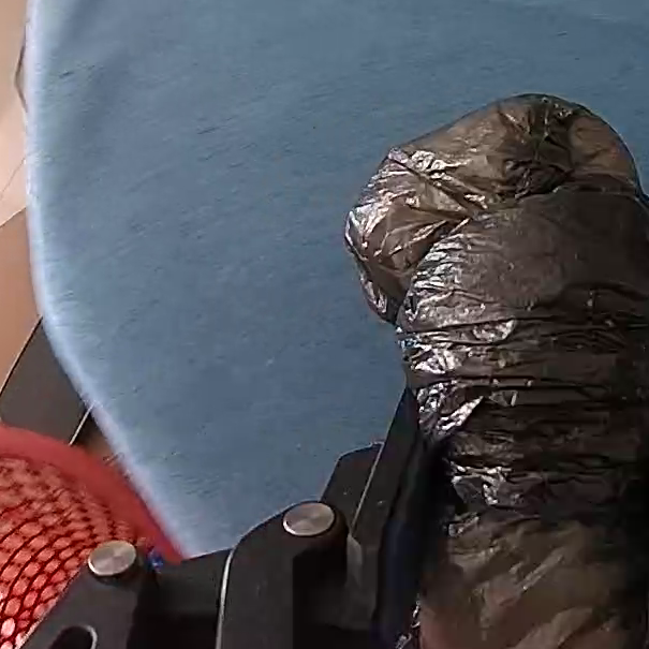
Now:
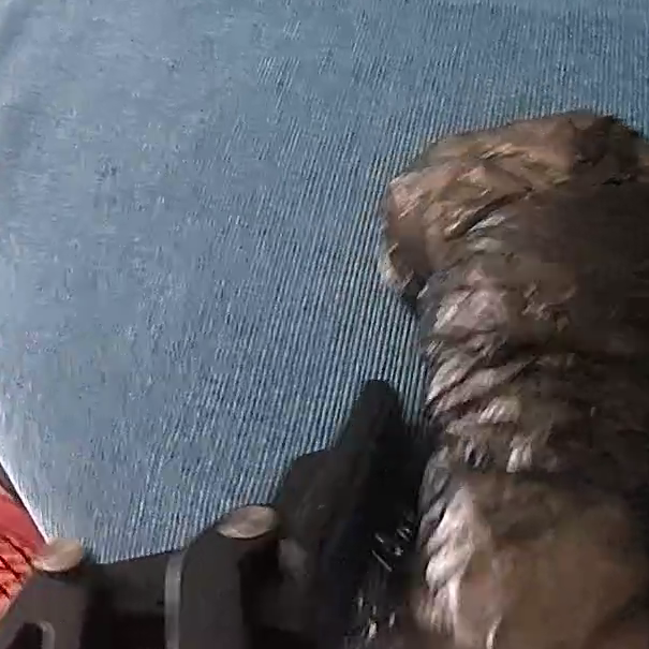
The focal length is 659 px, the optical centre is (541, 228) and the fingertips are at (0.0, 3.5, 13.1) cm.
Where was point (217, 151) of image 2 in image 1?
[289, 131]
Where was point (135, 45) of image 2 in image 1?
[212, 23]
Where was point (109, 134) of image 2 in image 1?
[189, 103]
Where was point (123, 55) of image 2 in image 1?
[201, 31]
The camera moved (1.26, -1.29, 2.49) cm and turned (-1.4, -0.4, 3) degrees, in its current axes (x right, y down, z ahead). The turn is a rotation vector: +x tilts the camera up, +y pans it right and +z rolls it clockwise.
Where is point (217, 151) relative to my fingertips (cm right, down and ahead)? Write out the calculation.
In image 1: (289, 131)
Lens distortion: too large to triangulate
Depth by eye: about 15.2 cm
Right of the camera: about -8.2 cm
Down from the camera: about -2.0 cm
From the fingertips = (right, down, depth) - fingertips = (-8.2, -2.0, 15.2) - (0.0, 3.5, 13.1) = (-8.2, -5.5, 2.1) cm
Would the fingertips close on that exact spot? no
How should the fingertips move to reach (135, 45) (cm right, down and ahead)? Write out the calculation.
In image 1: (212, 23)
Lens distortion: too large to triangulate
Depth by eye: about 16.8 cm
Right of the camera: about -12.4 cm
Down from the camera: about -5.6 cm
From the fingertips = (right, down, depth) - fingertips = (-12.4, -5.6, 16.8) - (0.0, 3.5, 13.1) = (-12.4, -9.1, 3.7) cm
Would the fingertips close on that exact spot? no
